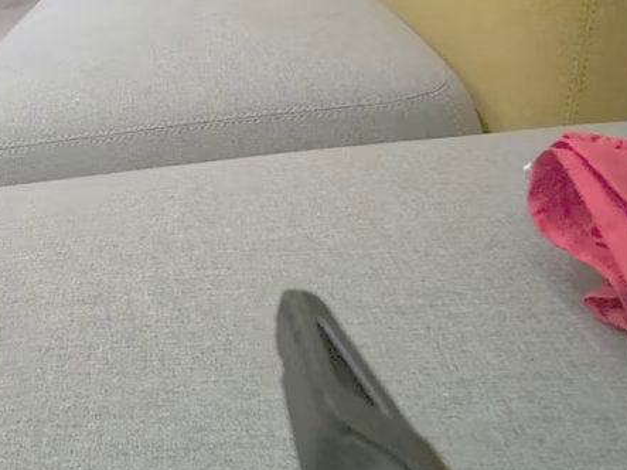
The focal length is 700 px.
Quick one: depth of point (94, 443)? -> About 221 millimeters
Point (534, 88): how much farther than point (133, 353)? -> About 403 millimeters
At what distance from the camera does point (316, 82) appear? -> About 668 millimeters
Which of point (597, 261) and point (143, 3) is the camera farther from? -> Point (143, 3)
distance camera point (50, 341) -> About 265 millimeters
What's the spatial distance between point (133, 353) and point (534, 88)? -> About 503 millimeters
